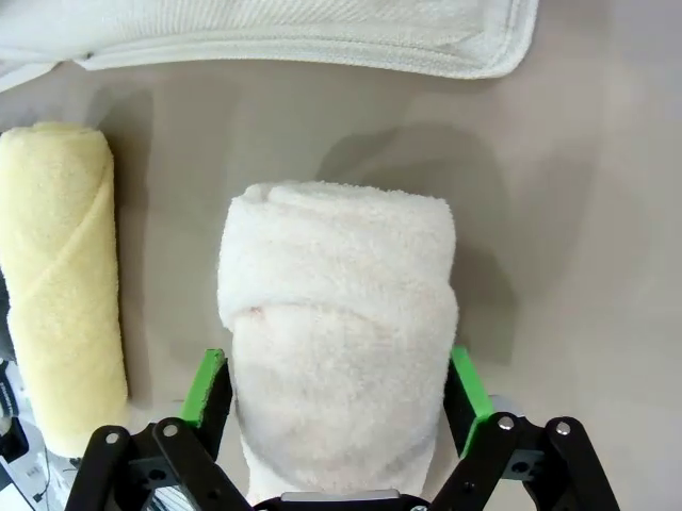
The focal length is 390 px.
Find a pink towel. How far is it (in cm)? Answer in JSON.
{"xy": [336, 320], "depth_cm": 9.8}
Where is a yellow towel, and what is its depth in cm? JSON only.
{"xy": [59, 289], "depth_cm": 17.1}
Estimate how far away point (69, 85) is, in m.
0.216
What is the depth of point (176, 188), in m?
0.190
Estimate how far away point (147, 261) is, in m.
0.211
